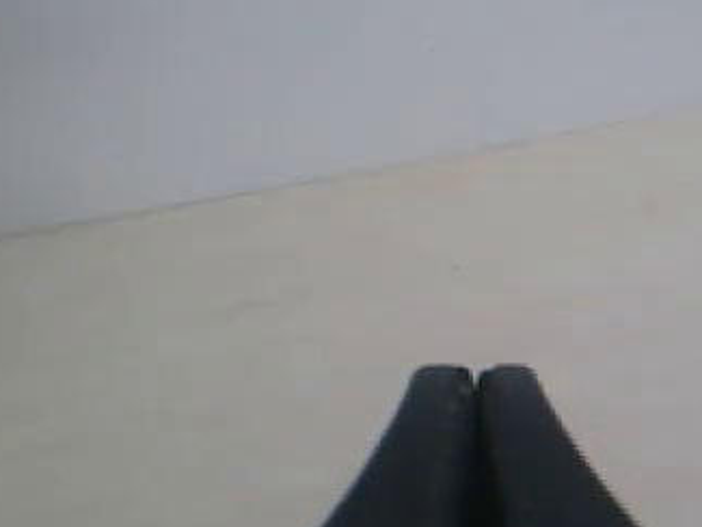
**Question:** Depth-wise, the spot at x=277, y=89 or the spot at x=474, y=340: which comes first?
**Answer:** the spot at x=474, y=340

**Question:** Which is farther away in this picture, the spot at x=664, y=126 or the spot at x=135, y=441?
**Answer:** the spot at x=664, y=126

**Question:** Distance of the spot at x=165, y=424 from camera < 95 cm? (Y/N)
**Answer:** Y

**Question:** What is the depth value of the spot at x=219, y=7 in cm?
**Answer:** about 62 cm

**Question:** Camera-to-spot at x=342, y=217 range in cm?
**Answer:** about 65 cm

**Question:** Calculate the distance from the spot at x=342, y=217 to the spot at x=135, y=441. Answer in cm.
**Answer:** about 20 cm

